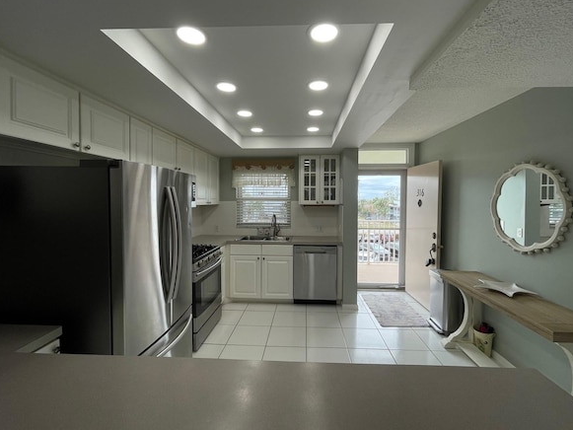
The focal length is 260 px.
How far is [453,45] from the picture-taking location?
1.09 m

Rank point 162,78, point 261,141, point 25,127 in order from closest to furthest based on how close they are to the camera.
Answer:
point 25,127, point 162,78, point 261,141

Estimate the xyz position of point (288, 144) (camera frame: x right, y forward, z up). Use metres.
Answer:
(0.04, 3.58, 0.99)

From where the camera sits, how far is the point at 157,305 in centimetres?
174

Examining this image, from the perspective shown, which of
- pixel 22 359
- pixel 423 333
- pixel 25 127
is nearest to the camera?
pixel 22 359

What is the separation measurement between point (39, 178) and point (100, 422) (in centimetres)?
142

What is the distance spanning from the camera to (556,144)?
180 centimetres

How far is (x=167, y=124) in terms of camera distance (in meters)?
2.47

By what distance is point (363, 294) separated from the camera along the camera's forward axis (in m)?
4.20

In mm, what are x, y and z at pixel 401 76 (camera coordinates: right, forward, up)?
(691, 1501, 829)

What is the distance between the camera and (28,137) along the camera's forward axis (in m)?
1.34

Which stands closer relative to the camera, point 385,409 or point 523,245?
point 385,409

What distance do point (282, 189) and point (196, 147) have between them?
4.95ft

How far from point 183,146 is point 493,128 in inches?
129

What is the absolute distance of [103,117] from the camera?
1811mm

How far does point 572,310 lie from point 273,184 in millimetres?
3604

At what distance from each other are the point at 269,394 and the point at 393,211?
4100 millimetres

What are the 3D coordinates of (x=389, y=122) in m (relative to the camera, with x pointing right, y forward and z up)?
(1.20, 2.94, 1.08)

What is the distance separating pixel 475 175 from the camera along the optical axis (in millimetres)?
2697

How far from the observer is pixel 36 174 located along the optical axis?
146 centimetres

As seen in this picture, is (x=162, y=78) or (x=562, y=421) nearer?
(x=562, y=421)

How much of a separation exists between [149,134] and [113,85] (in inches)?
30.5

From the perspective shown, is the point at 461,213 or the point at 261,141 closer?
the point at 461,213
